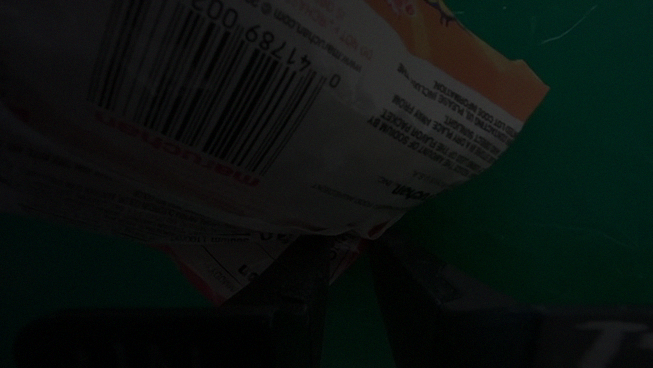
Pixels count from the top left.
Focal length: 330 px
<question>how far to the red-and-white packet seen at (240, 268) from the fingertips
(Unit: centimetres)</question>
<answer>That's about 3.8 centimeters.</answer>
